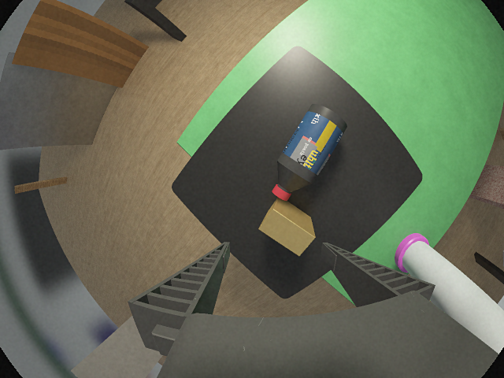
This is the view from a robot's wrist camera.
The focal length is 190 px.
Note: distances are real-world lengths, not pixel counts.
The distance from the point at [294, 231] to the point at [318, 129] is 15 centimeters.
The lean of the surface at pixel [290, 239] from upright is 90°.
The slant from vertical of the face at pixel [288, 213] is 0°.
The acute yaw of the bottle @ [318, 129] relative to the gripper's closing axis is 60°.
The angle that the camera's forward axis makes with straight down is 16°.
